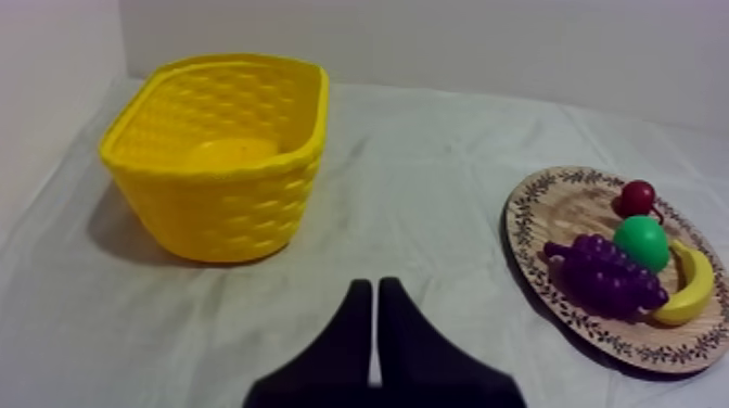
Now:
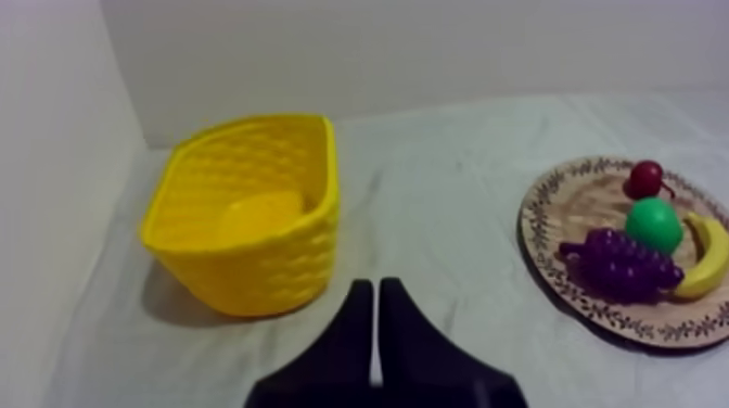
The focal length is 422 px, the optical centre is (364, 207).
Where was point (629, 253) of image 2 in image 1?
[619, 264]
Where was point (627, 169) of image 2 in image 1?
[618, 187]
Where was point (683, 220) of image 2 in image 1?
[669, 247]
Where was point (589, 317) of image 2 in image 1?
[567, 324]
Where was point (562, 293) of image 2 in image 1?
[542, 294]
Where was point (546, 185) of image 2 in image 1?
[535, 184]
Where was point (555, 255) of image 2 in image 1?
[538, 254]
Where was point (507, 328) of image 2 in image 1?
[479, 320]
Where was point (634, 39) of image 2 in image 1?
[641, 66]
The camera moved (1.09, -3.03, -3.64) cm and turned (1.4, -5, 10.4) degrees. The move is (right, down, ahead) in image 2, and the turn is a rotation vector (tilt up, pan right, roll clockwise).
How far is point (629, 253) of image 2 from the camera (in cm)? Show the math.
Same point in image 1: (619, 264)
Lens distortion: too large to triangulate
Depth by eye: about 35.2 cm
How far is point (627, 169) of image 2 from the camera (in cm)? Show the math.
Same point in image 1: (618, 187)
Lens distortion: too large to triangulate
Depth by eye: about 52.2 cm
